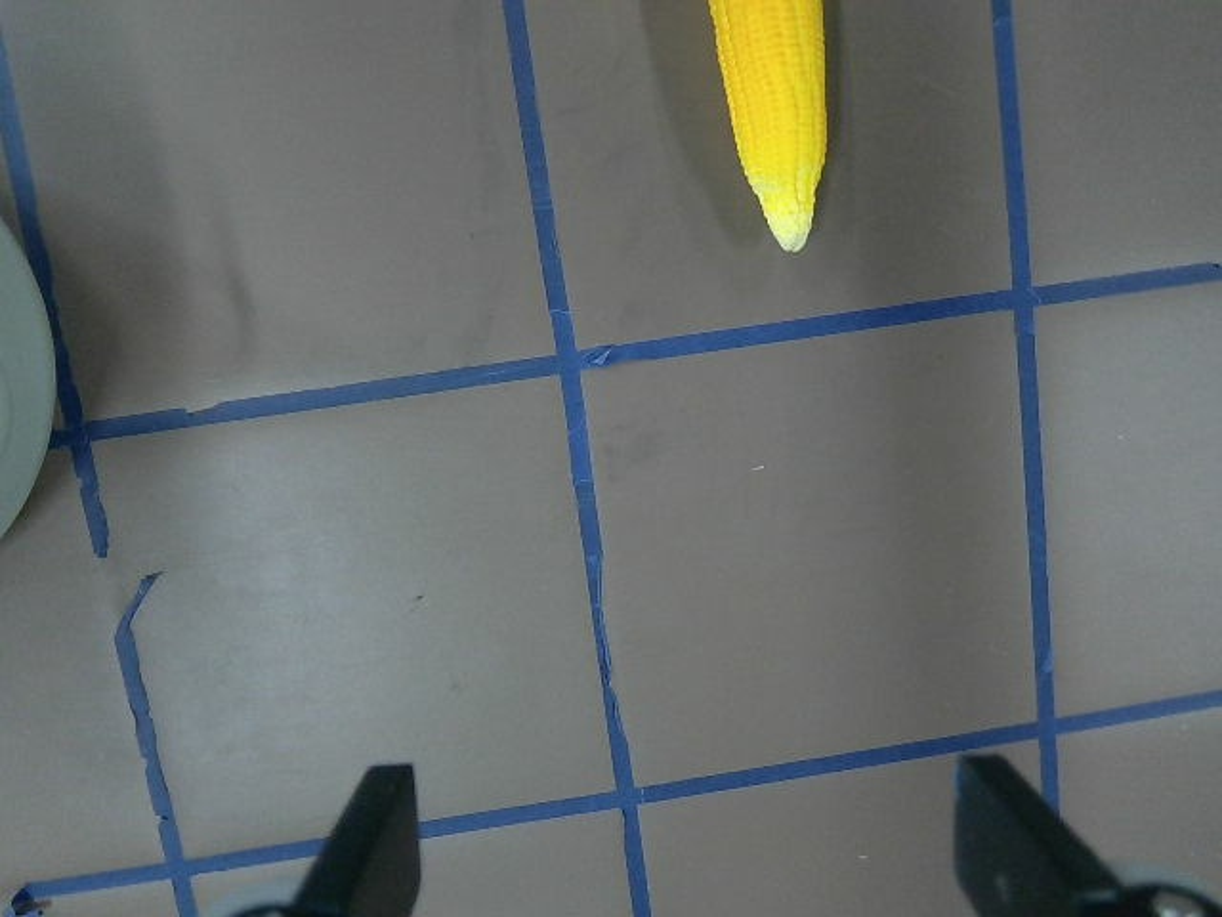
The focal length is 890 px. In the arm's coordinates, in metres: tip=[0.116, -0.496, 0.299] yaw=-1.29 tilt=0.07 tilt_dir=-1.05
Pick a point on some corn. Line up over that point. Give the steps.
Corn: pixel (770, 39)
Going straight down, the gripper lands at: (603, 521)
Gap right in the picture ≈ 0.077 m
Gap up in the picture ≈ 0.221 m
Picture right, in the arm's axes = (cos(yaw), sin(yaw)) = (cos(-1.29), sin(-1.29)) = (0.277, -0.961)
Picture up, in the arm's axes = (-sin(yaw), cos(yaw)) = (0.961, 0.277)
Move = gap right × picture right + gap up × picture up = 0.077 × (0.277, -0.961) + 0.221 × (0.961, 0.277) = (0.234, -0.013) m
Goal = tip + move = (0.116, -0.496) + (0.234, -0.013) = (0.350, -0.509) m
Distance to move = √(0.234² + (-0.013)²) = 0.234 m
Lined up before the move (within 0.02 m)? 0.234 ≥ 0.02, so no
